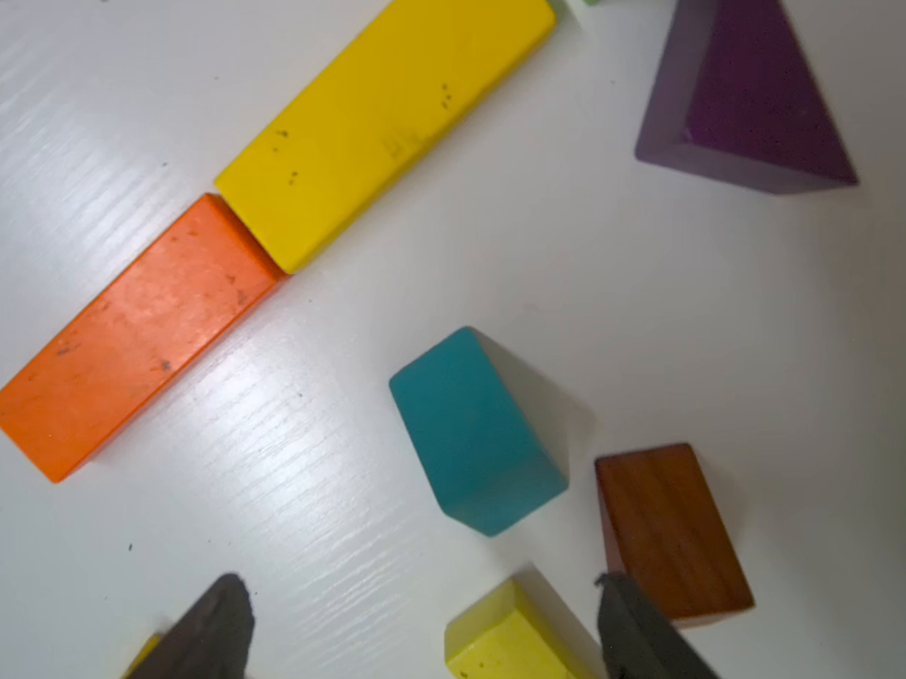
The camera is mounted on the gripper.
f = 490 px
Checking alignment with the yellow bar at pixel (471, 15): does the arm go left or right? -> Right.
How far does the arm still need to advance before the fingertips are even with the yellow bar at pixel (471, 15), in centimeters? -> 7.9 centimeters.
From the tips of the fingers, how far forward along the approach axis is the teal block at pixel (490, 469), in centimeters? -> 3.6 centimeters.
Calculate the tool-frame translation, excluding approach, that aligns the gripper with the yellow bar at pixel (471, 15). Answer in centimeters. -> Right by 1.2 centimeters, then up by 9.7 centimeters.
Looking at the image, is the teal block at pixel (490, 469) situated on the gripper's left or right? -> Right.
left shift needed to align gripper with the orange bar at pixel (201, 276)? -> Yes.
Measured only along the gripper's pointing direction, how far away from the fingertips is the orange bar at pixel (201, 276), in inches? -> 2.5 inches.
